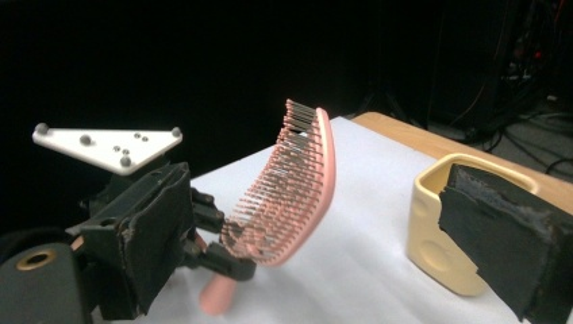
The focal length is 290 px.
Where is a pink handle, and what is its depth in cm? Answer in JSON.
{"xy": [215, 299], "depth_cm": 25.8}
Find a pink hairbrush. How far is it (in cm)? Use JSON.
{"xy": [270, 223], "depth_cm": 19.2}
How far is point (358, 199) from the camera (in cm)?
42.7
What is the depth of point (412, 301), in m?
0.292
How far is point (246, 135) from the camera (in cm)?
141.1
